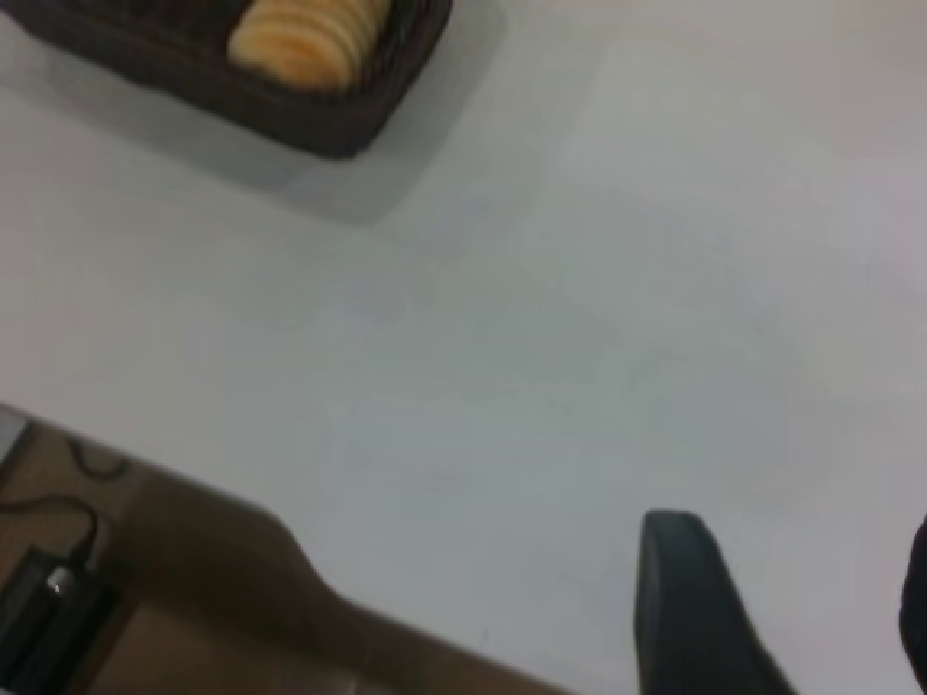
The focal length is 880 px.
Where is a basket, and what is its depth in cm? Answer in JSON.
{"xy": [312, 125], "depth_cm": 43.3}
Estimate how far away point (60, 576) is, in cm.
119.1
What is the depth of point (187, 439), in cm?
44.1
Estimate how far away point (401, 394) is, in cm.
45.2
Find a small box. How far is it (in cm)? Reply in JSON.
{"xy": [42, 591], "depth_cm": 117.8}
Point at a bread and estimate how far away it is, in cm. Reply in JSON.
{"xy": [307, 38], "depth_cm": 42.9}
